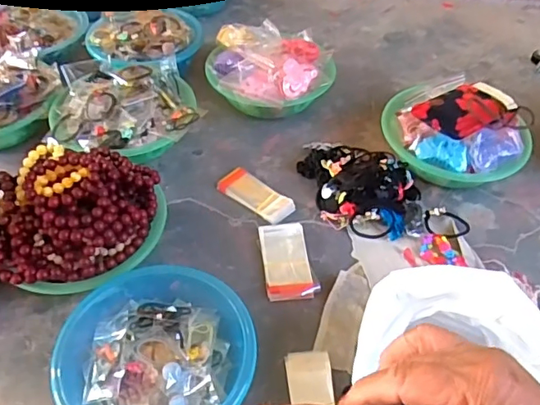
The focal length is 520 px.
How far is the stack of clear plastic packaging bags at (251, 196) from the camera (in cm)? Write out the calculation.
Edge pixels: (224, 176), (288, 216)
True size ≈ 12.3 cm
Apparent size = sqrt((288 - 224)^2 + (216 - 176)^2) = 75 px
Distance from the camera = focal length * true size / apparent size = 520 * 12.3 / 75 = 85.3 cm
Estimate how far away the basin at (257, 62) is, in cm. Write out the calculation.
Edge pixels: (204, 69), (336, 69)
True size ≈ 25.3 cm
Apparent size = 336 - 204 = 132 px
Distance from the camera = focal length * true size / apparent size = 520 * 25.3 / 132 = 99.7 cm
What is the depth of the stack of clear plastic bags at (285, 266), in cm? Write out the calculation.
Edge pixels: (283, 223), (294, 299)
True size ≈ 11.2 cm
Apparent size = sqrt((294 - 283)^2 + (299 - 223)^2) = 77 px
Distance from the camera = focal length * true size / apparent size = 520 * 11.2 / 77 = 75.6 cm
